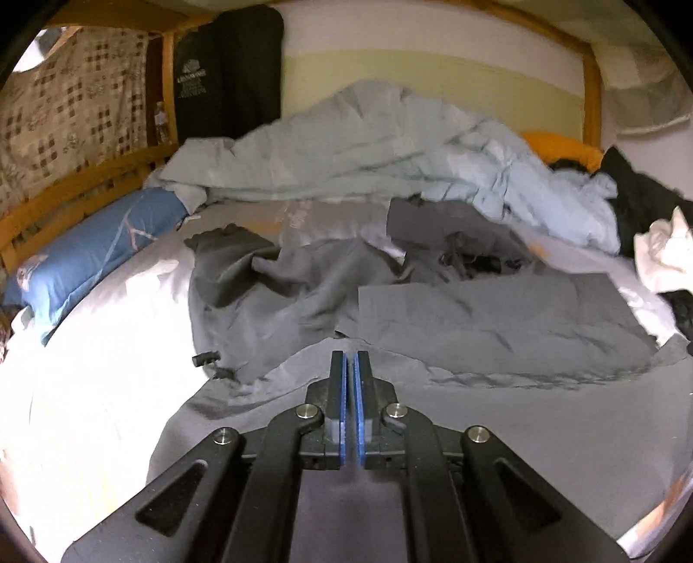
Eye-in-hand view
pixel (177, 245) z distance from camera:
51.0 cm
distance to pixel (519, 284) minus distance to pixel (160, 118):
-49.4 cm
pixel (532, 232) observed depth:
52.4 cm
